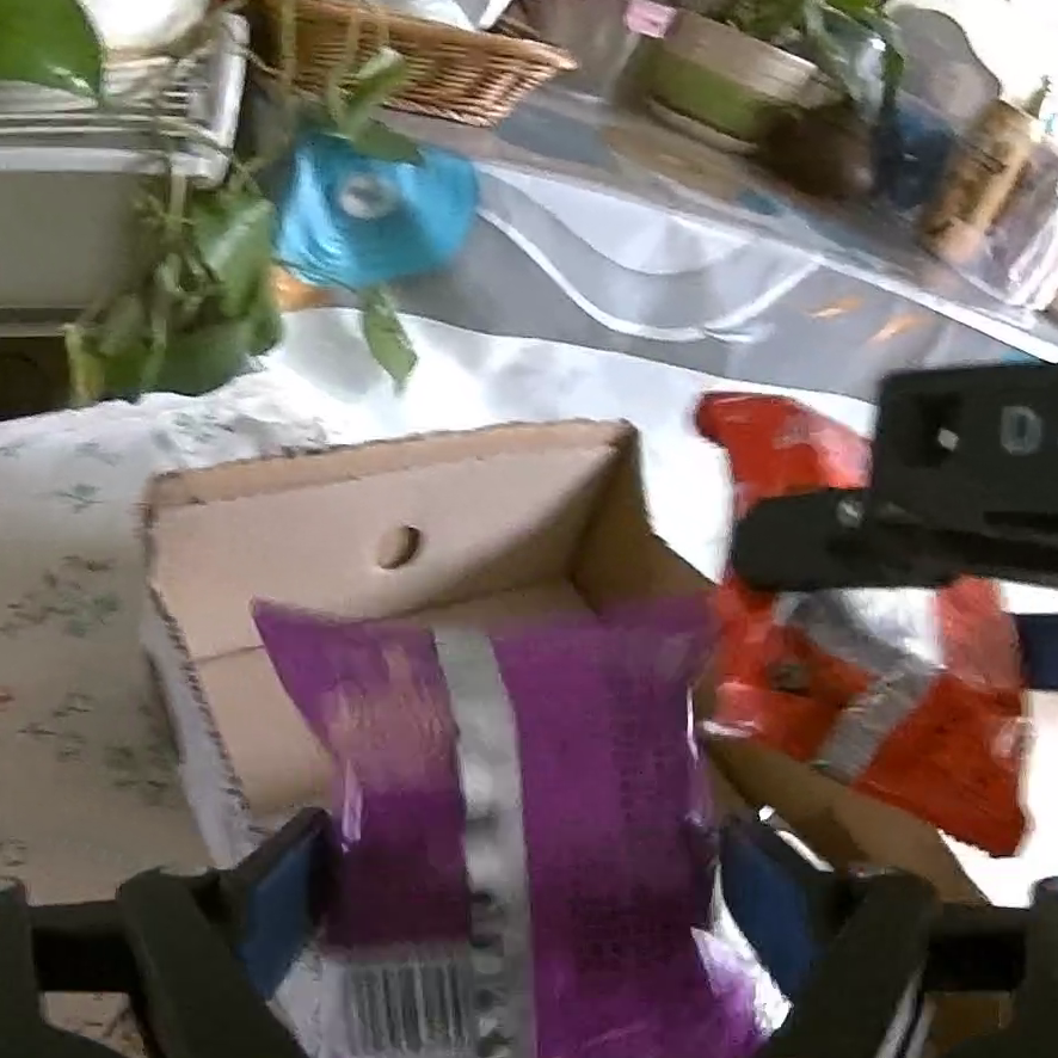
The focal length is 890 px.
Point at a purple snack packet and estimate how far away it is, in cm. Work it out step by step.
Pixel: (526, 872)
Edges: (339, 860), (706, 816)
Span in pixels = sqrt((706 - 339)^2 + (860 - 816)^2) = 370 px
Actual span ≈ 5.5 cm
Depth = focal length * actual span / span in pixels = 890 * 5.5 / 370 = 13.2 cm
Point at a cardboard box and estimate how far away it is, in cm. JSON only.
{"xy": [526, 517], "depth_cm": 34.0}
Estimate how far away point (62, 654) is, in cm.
29.2
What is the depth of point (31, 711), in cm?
27.0
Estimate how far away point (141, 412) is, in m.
0.412
